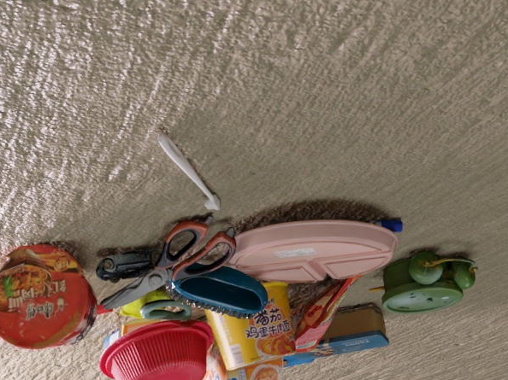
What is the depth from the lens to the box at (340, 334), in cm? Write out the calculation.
Edge pixels: (296, 354), (388, 337)
True span across the view: about 16.4 cm
Apparent span = sqrt((388 - 296)^2 + (354 - 337)^2) = 94 px
Focal length: about 780 px
Depth = focal length * true span / apparent span = 780 * 16.4 / 94 = 136.1 cm
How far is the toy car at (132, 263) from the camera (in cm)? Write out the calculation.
Edge pixels: (95, 273), (160, 256)
True span across the view: about 9.0 cm
Apparent span = sqrt((160 - 95)^2 + (273 - 256)^2) = 67 px
Depth = focal length * true span / apparent span = 780 * 9.0 / 67 = 104.8 cm
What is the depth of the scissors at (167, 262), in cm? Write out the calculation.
Edge pixels: (105, 280), (231, 230)
True span across the view: about 17.5 cm
Apparent span = sqrt((231 - 105)^2 + (280 - 230)^2) = 136 px
Depth = focal length * true span / apparent span = 780 * 17.5 / 136 = 100.4 cm
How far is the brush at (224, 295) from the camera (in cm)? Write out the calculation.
Edge pixels: (171, 282), (265, 307)
True span across the view: about 13.2 cm
Apparent span = sqrt((265 - 171)^2 + (307 - 282)^2) = 97 px
Depth = focal length * true span / apparent span = 780 * 13.2 / 97 = 106.1 cm
